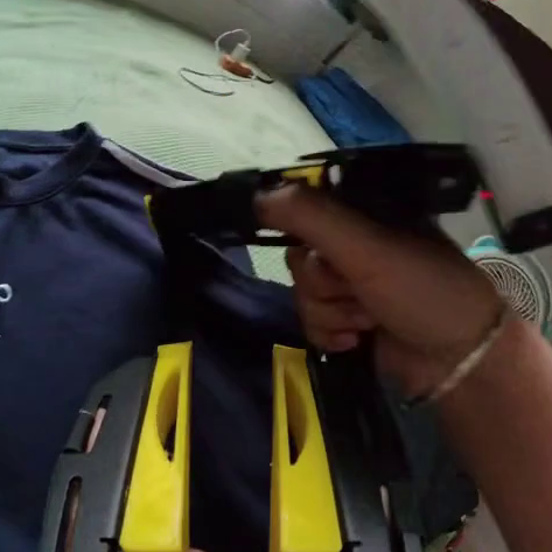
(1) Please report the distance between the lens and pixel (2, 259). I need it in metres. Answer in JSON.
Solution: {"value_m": 0.178}
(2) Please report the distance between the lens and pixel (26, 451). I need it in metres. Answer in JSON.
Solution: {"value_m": 0.127}
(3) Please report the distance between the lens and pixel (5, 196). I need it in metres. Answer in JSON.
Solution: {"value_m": 0.197}
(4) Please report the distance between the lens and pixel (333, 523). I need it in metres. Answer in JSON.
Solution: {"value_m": 0.058}
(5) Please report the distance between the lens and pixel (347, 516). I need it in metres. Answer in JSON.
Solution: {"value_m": 0.059}
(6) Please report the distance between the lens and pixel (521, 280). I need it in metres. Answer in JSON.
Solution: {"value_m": 0.646}
